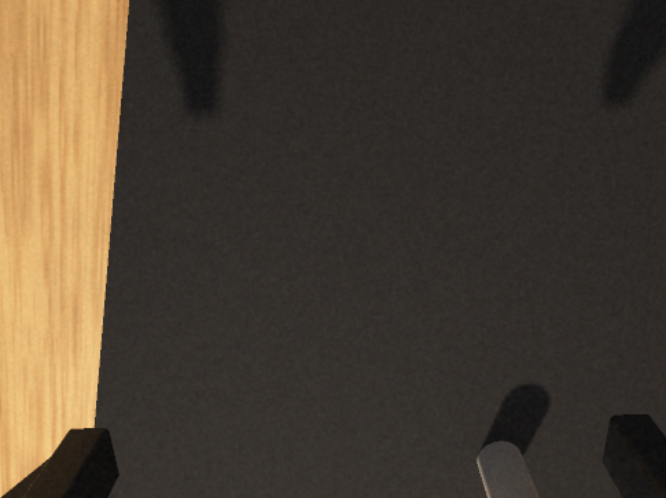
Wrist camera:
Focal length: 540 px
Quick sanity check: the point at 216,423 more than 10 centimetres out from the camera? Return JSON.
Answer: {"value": true}
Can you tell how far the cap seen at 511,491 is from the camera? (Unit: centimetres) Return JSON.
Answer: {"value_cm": 16.5}
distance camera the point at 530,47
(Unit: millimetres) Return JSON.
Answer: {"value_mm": 138}
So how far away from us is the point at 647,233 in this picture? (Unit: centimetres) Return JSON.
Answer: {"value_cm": 15.6}
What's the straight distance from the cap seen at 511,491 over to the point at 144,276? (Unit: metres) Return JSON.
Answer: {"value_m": 0.128}
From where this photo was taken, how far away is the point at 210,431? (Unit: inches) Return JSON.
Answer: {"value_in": 7.3}
